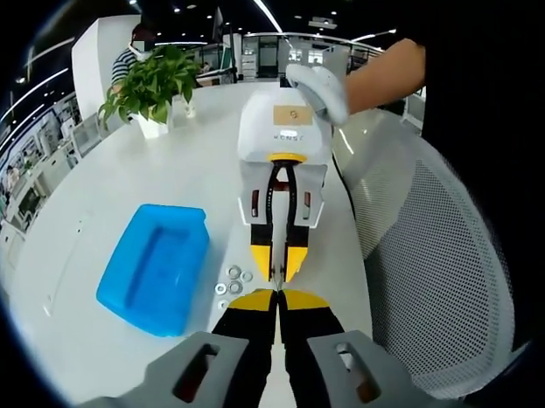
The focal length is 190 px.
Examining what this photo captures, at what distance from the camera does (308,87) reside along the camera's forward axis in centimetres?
10.7

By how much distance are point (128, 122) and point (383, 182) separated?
0.80 m

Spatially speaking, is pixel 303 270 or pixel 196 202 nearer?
pixel 303 270

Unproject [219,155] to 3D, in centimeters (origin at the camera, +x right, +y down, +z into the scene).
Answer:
(-13.1, -12.1, 43.1)

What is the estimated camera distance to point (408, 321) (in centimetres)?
13.6

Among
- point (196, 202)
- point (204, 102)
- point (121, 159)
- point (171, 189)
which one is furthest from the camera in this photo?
point (204, 102)

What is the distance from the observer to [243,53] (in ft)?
14.47

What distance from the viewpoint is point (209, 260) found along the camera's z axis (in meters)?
0.23

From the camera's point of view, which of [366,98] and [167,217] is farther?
[167,217]

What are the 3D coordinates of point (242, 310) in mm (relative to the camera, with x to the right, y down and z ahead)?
(-15, 51, 77)

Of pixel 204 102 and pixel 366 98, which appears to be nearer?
pixel 366 98

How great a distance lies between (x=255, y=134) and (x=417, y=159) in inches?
9.99

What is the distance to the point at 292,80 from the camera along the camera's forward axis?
0.11 m

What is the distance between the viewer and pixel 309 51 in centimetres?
409.8

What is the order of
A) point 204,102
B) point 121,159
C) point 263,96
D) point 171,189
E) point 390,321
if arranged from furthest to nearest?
1. point 204,102
2. point 121,159
3. point 171,189
4. point 390,321
5. point 263,96

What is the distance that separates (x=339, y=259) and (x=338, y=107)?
0.20 meters

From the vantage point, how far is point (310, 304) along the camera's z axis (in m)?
0.08

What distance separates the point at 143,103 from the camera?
405 mm

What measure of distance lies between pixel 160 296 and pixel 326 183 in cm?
33.9

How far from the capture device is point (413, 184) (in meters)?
0.21

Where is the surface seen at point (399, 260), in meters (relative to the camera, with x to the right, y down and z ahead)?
(0.170, 0.076, 0.197)

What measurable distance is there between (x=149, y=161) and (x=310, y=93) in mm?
503

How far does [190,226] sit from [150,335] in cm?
16.9
